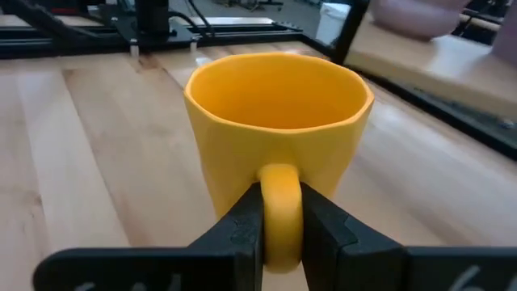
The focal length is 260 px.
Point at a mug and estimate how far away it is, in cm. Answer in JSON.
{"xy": [279, 104], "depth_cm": 17.2}
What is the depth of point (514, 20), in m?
0.247
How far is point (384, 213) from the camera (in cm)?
27.5
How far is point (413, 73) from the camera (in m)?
0.184
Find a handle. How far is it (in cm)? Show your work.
Pixel: (277, 174)
Endpoints: (278, 164), (285, 271)
Span in the image = sqrt((285 - 278)^2 + (271 - 164)^2) = 107 px
Actual span: about 3.7 cm
Distance = focal length * actual span / span in the image = 260 * 3.7 / 107 = 9.0 cm
